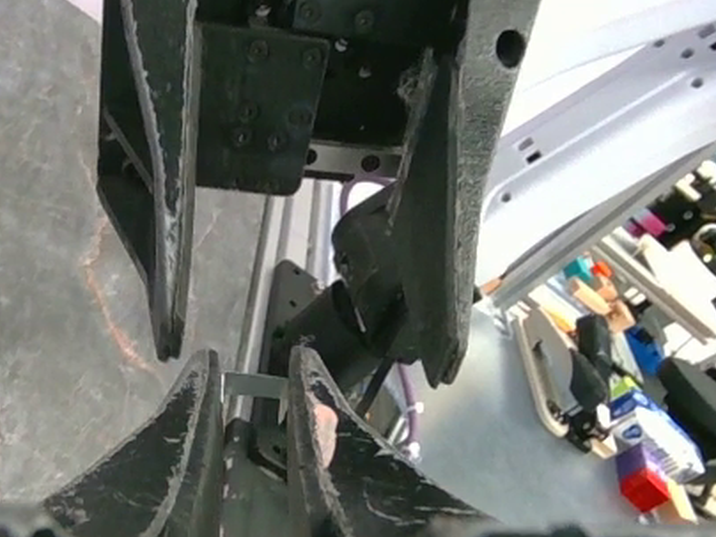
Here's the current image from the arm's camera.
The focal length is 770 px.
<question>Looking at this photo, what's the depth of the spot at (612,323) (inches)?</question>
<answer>42.6 in</answer>
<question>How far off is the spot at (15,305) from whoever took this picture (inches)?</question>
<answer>15.5 in</answer>
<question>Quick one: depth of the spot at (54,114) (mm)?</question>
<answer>524 mm</answer>
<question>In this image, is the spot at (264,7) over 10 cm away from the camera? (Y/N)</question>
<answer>Y</answer>
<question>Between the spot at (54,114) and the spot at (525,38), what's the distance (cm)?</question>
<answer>42.4 cm</answer>
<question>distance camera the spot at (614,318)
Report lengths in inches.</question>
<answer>42.9 in</answer>
